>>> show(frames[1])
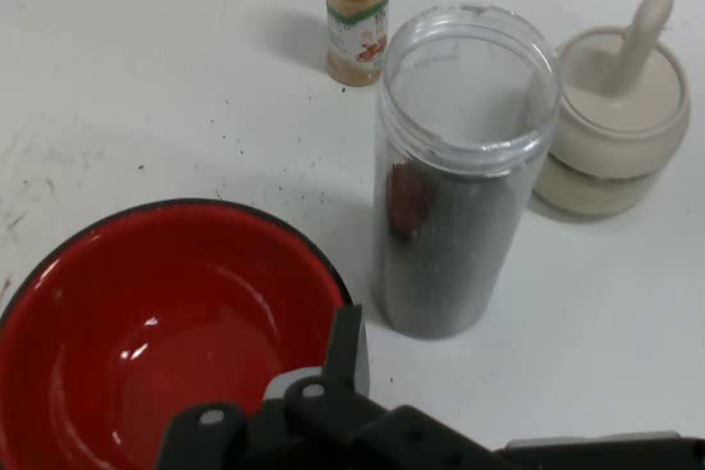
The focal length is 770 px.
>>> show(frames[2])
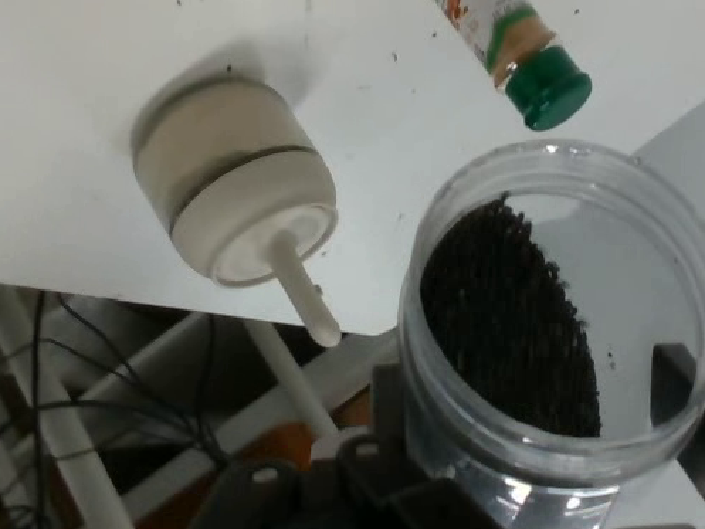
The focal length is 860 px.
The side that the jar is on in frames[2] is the right.
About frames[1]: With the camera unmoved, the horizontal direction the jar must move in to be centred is left.
